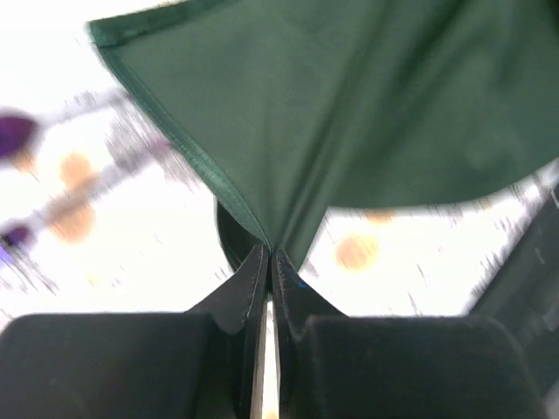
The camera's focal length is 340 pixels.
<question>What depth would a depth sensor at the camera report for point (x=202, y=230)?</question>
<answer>11.0 inches.</answer>
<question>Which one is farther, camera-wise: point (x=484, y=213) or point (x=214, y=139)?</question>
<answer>Point (x=484, y=213).</answer>
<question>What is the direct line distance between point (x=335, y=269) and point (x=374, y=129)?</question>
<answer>4.6 inches.</answer>
